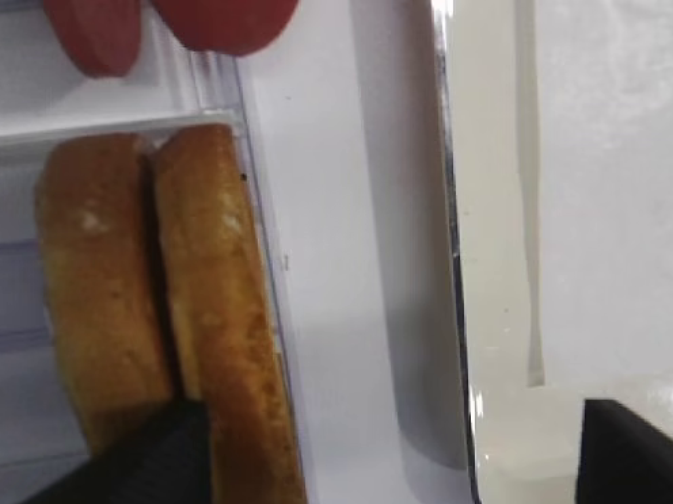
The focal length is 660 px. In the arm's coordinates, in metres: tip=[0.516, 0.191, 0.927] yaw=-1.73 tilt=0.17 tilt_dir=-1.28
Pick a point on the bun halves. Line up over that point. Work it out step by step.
Bun halves: at (221, 339)
Where the gripper would land: (343, 282)
Offset right in the image ≈ -0.030 m
Offset up in the image ≈ 0.018 m (measured parallel to the ground, though from here the point appears below the landing spot)
Image right, in the arm's axes = (cos(yaw), sin(yaw)) = (cos(-1.73), sin(-1.73)) = (-0.159, -0.987)
Image up, in the arm's axes = (-sin(yaw), cos(yaw)) = (0.987, -0.159)
Move = offset right × image right + offset up × image up = -0.030 × (-0.159, -0.987) + 0.018 × (0.987, -0.159) = (0.023, 0.027) m
Goal = tip + move = (0.516, 0.191) + (0.023, 0.027) = (0.539, 0.218) m
Distance to move = √(0.023² + 0.027²) = 0.035 m
Already lined up (within 0.02 m)? 0.035 ≥ 0.02, so no
